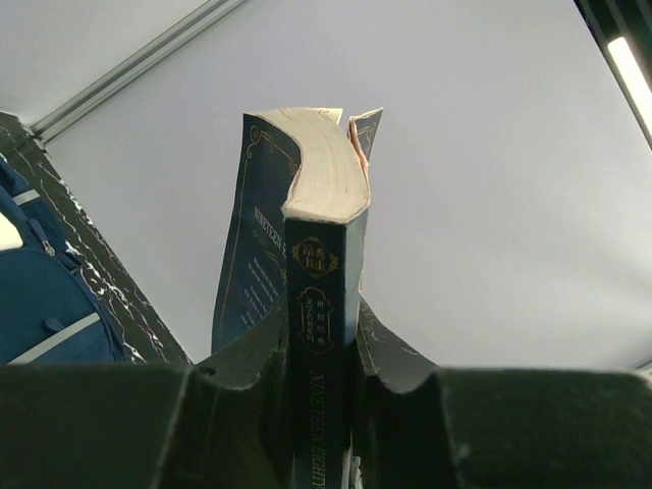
does the camera sit more than 30 centimeters from point (18, 79) -> yes
Compute the depth of point (335, 410) in camera coordinates. -> 9.9 centimeters
From this vantage point, how far off is point (289, 344)? -> 9.4 centimeters
How far off is point (563, 30) from whoever took this picture? -> 71.1 centimeters
the depth at point (398, 278)? -> 77.7 centimeters
Estimate, in the real 3D scene, the distance from point (18, 79) to point (55, 408). -> 78.4 centimeters
Does point (493, 427) fall at a range of less than 2 centimeters from the camera? -> no
the camera and point (55, 408) more than 7 centimeters apart? -> no
